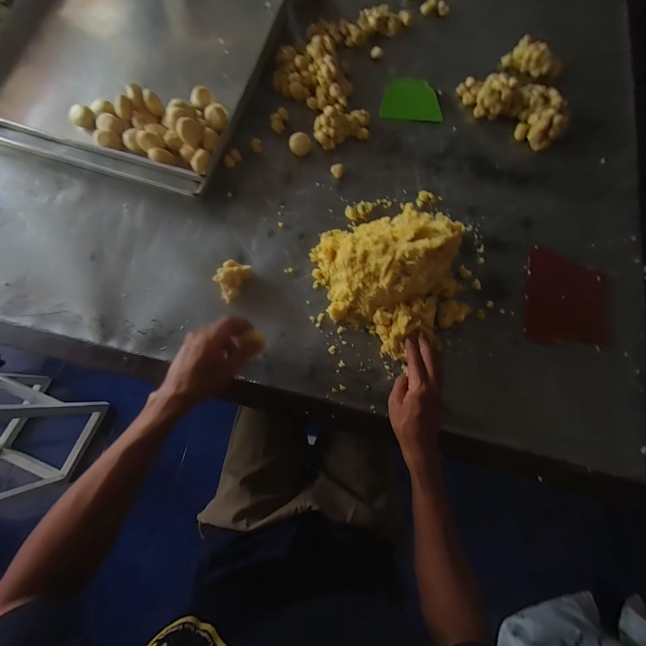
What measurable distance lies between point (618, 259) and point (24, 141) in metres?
1.13

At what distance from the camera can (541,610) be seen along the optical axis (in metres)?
0.90

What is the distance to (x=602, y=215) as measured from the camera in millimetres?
499

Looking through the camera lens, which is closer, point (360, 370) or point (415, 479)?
point (415, 479)

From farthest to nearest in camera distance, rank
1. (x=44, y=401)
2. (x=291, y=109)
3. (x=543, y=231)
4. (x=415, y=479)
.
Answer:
(x=44, y=401), (x=291, y=109), (x=543, y=231), (x=415, y=479)

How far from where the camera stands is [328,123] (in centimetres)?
52.0

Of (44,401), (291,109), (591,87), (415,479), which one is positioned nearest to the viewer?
(415,479)

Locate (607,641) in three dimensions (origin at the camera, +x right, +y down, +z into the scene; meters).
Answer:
(0.778, 0.871, 0.750)

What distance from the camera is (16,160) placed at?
0.52m

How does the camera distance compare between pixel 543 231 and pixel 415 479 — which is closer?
pixel 415 479

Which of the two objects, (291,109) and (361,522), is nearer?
(361,522)

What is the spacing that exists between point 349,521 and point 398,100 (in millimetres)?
779

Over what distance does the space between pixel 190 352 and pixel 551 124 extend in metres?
0.76

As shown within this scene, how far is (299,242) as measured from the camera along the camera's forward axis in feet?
1.62

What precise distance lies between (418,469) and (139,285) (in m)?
0.52

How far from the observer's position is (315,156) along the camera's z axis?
53.7 centimetres

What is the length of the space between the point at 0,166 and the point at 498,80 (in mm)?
987

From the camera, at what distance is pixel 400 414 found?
0.38m

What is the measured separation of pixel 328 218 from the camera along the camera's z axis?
505 mm

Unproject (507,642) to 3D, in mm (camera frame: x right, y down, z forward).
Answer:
(575, 993, 852)

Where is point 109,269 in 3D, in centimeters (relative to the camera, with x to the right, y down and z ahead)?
(-37.0, -9.2, 47.4)

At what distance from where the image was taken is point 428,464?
1.194 feet

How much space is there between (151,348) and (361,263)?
0.36 meters
